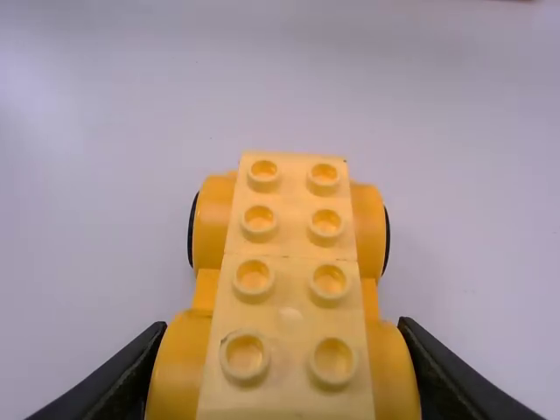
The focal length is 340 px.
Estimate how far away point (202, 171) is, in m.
0.150
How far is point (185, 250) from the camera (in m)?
0.125
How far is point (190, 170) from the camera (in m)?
0.150
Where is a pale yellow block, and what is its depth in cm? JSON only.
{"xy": [290, 319], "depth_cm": 7.2}
